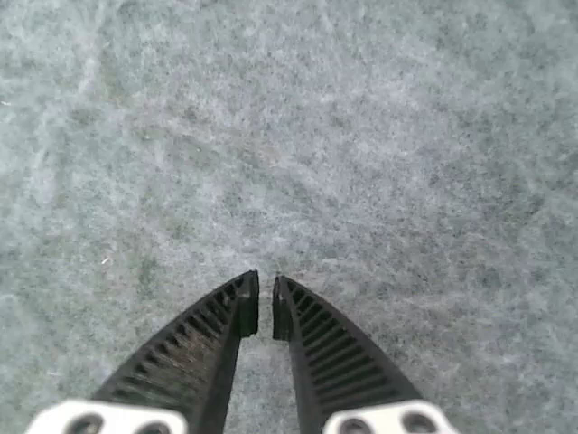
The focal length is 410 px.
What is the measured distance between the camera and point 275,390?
0.437ft

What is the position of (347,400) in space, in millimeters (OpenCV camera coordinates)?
(10, 37, 82)

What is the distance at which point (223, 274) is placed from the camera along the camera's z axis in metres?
0.135

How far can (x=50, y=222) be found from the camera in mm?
135

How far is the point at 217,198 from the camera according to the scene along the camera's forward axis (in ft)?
0.453

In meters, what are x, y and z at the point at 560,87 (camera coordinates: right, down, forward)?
(0.095, -0.047, 0.148)

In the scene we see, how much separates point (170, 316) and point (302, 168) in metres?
0.066

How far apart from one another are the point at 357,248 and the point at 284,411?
0.058 m

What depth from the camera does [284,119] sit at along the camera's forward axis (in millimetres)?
143

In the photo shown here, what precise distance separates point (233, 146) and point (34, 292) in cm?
8.0

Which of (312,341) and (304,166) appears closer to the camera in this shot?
(312,341)

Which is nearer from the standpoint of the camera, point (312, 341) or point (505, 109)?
point (312, 341)

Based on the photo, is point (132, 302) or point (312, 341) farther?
point (132, 302)

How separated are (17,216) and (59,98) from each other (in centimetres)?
4.2

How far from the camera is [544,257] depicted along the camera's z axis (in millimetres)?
141

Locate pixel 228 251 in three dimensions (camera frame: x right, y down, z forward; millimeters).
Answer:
(-23, 11, 136)

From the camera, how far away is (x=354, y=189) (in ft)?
0.464

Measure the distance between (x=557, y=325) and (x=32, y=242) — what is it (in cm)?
17.7

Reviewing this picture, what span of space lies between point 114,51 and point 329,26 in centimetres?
7.6

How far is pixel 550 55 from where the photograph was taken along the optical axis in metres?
0.149

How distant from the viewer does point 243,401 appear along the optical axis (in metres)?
0.132
